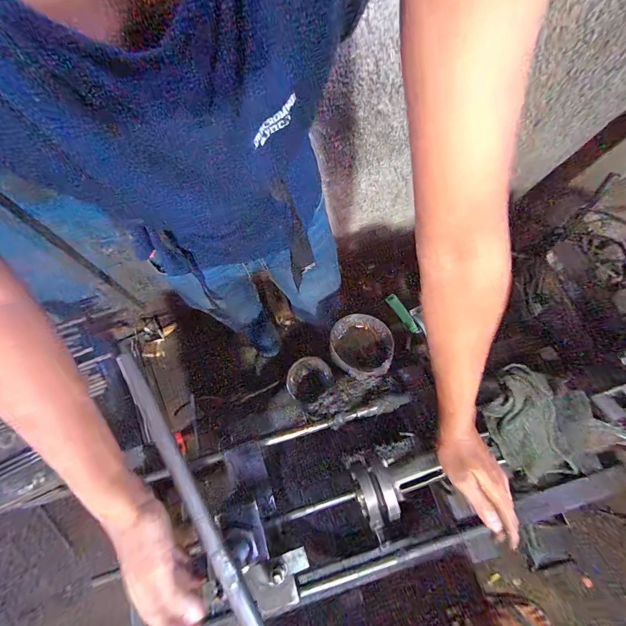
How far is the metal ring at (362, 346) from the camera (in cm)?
62.0
